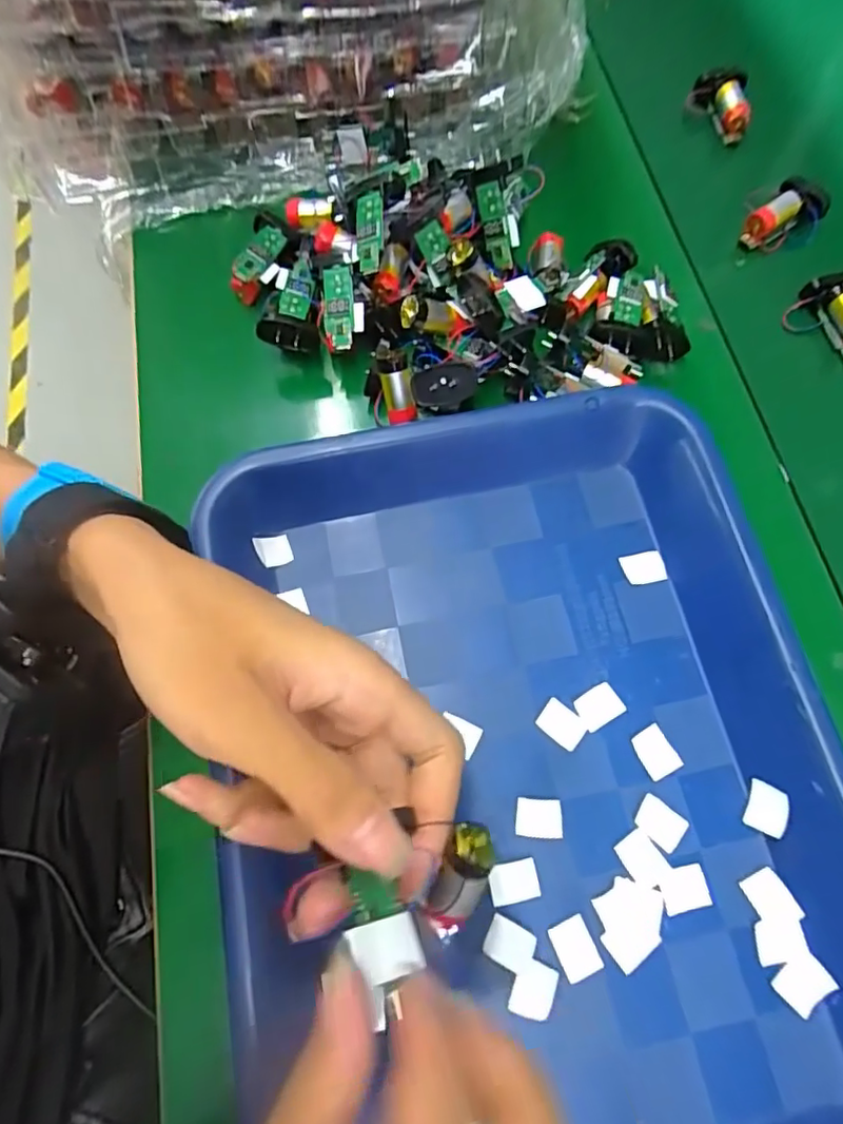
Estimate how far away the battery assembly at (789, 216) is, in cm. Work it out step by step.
Opposite edges: (742, 254), (819, 187)
True span ~ 6.3 cm
Span in the image = sqrt((819 - 742)**2 + (254 - 187)**2) = 102 px
Focal length ~ 600 px
Distance from the camera = focal length * true span / span in the image = 600 * 6.3 / 102 = 37.1 cm
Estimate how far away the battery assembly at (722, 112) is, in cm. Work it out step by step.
Opposite edges: (725, 69), (725, 147)
True span ~ 5.3 cm
Span in the image = 147 - 69 = 78 px
Distance from the camera = focal length * true span / span in the image = 600 * 5.3 / 78 = 40.8 cm
